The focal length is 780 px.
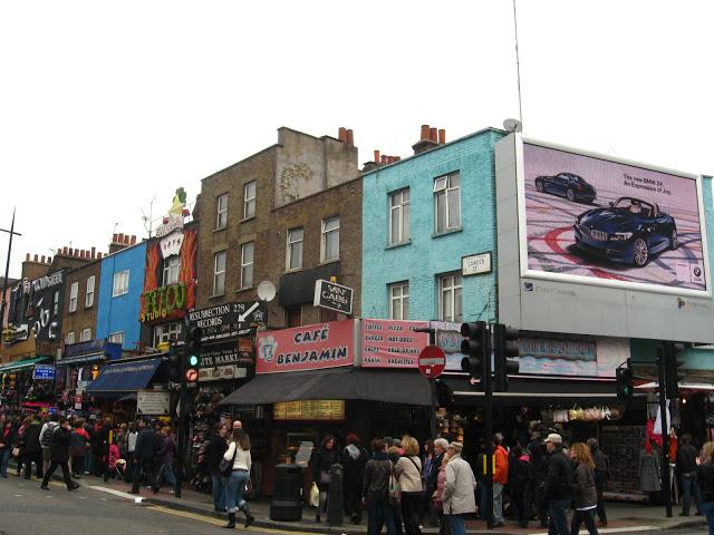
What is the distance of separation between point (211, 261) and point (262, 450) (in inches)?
470

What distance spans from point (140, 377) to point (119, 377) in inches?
72.2

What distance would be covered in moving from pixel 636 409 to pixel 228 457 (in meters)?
11.8

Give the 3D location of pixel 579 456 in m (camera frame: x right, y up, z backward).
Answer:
(2.95, -2.51, -10.31)

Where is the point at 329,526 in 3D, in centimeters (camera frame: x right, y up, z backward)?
(-49, -464, -1391)

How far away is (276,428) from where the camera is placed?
20.2 m

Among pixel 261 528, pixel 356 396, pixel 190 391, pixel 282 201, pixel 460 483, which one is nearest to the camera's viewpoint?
pixel 460 483

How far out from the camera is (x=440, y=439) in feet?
39.5

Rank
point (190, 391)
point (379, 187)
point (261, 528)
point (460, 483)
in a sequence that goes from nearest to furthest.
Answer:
point (460, 483) → point (261, 528) → point (190, 391) → point (379, 187)

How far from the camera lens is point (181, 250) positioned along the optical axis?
32031mm

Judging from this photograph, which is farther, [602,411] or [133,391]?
[133,391]

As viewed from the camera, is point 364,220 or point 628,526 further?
point 364,220

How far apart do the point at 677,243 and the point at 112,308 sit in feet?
81.1

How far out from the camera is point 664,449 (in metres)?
15.3

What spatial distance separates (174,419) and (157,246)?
36.2ft

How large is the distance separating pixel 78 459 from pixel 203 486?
180 inches

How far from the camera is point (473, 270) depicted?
20422 millimetres

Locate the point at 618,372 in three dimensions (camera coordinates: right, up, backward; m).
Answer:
(5.33, -2.15, -15.87)

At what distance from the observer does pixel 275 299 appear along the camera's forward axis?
26.2 metres

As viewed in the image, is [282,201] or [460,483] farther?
[282,201]

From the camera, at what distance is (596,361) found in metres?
21.1

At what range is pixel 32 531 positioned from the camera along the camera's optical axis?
11055 mm

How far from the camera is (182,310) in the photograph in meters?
30.7
